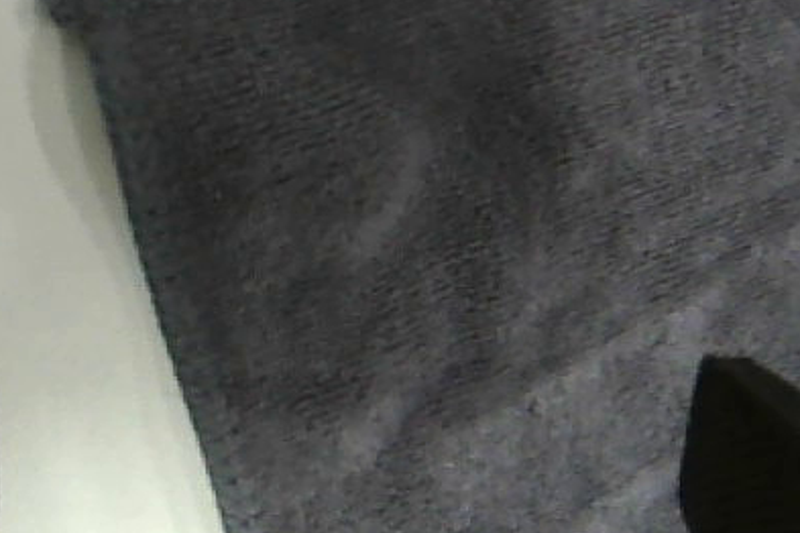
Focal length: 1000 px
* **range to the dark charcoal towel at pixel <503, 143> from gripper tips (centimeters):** 6.1
